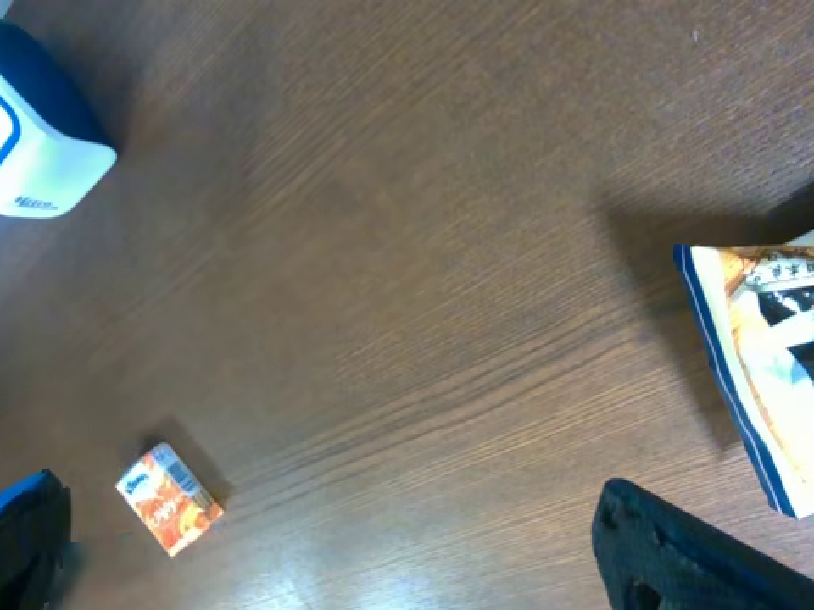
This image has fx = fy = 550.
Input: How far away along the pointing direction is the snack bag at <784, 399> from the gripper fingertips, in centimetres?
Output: 11.2
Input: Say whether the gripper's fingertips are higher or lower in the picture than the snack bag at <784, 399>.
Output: lower
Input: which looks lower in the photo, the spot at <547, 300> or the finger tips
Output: the finger tips
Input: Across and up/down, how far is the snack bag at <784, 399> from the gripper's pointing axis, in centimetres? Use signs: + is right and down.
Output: [+18.1, +5.4]
